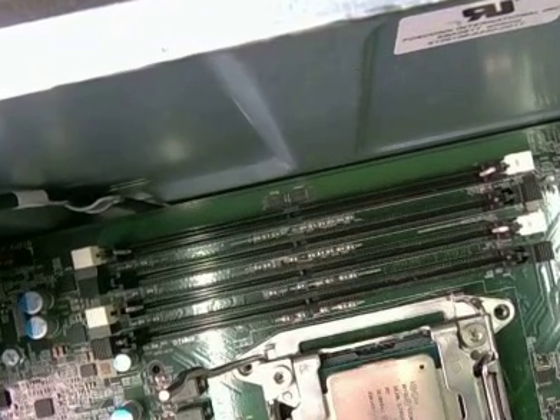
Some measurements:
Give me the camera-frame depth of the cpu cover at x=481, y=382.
Around 18.7 centimeters.
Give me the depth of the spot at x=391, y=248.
Around 19.8 centimeters.
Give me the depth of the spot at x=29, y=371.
Around 21.3 centimeters.
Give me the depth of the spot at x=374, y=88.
Around 12.0 centimeters.
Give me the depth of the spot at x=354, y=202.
Around 20.1 centimeters.
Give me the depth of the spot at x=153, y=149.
Around 15.2 centimeters.
